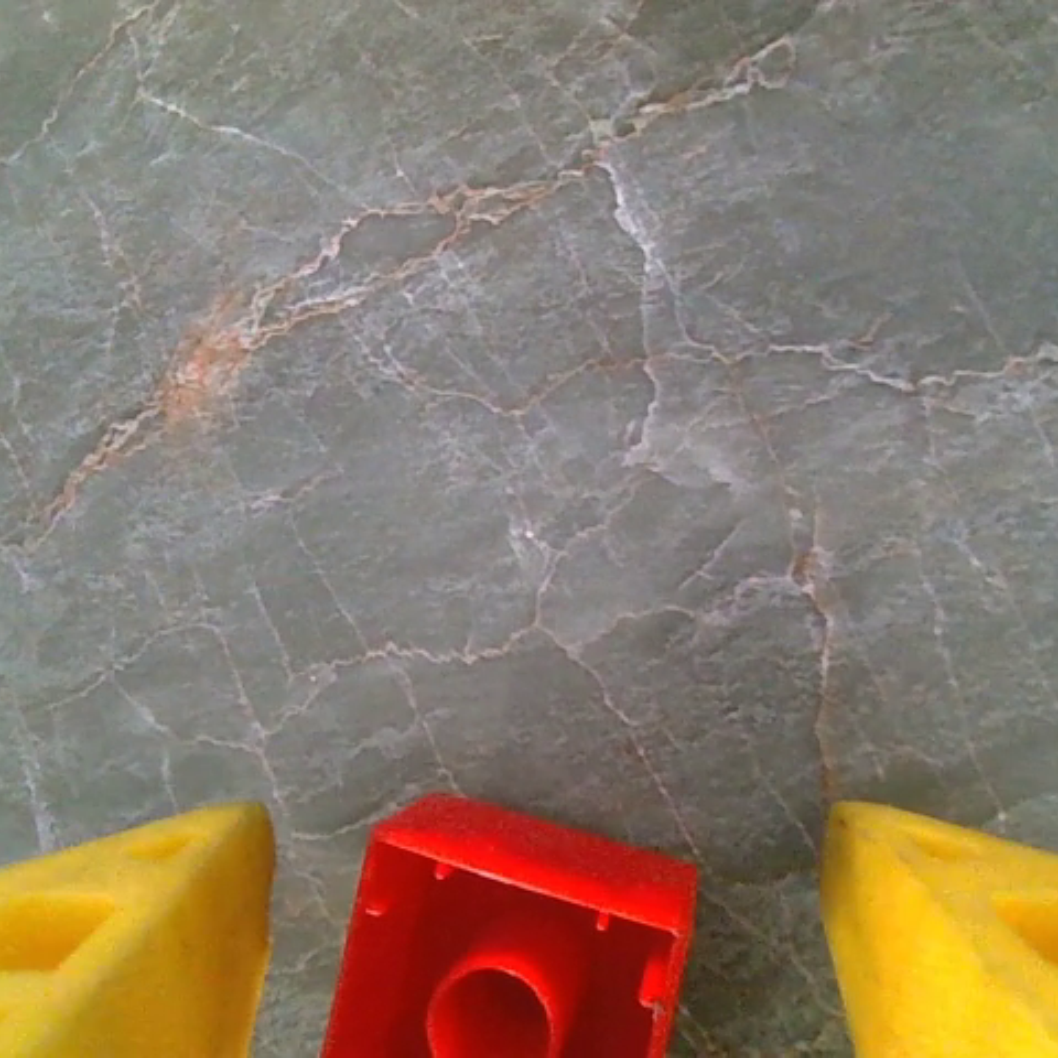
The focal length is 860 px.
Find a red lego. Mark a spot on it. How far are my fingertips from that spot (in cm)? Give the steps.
Where the fingertips would meet: pixel (550, 845), depth ≈ 9.3 cm
Red lego: pixel (510, 935), depth ≈ 8.4 cm
Ahead = object depth − fingertip depth = 8.4 − 9.3 = -0.9 cm
Right of the fingertips ≈ -0.4 cm
Down from the fingertips ≈ 0.6 cm
Straight-line distance = √(ahead² + right² + down²) = √((-0.9)² + (-0.4)² + 0.6²) = 1.2 cm
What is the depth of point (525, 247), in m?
0.111
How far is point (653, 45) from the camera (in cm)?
11.0
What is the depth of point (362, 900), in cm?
8.3
